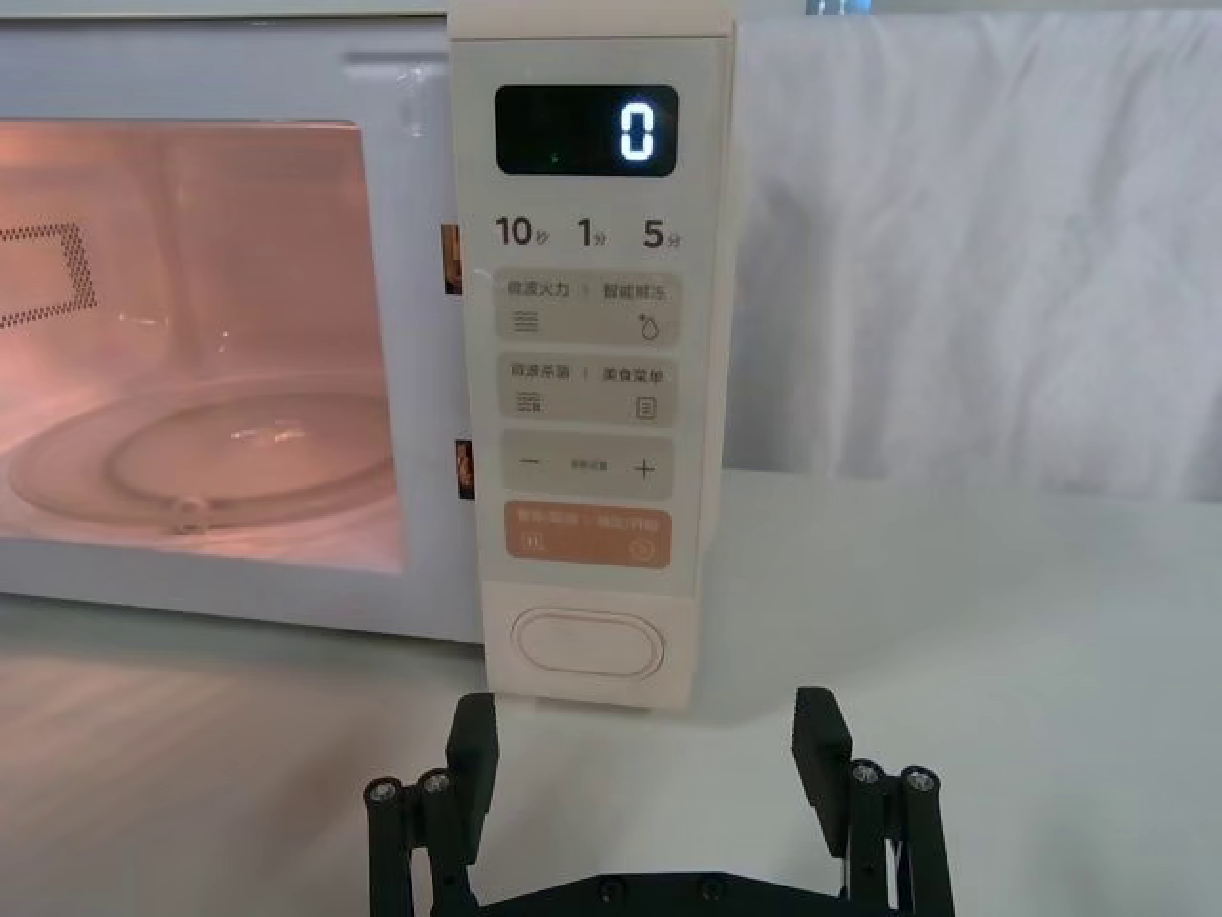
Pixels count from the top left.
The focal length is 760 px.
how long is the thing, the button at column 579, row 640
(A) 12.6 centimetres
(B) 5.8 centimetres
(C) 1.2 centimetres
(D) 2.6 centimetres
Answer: B
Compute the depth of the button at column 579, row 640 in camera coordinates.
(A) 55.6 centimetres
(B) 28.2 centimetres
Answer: B
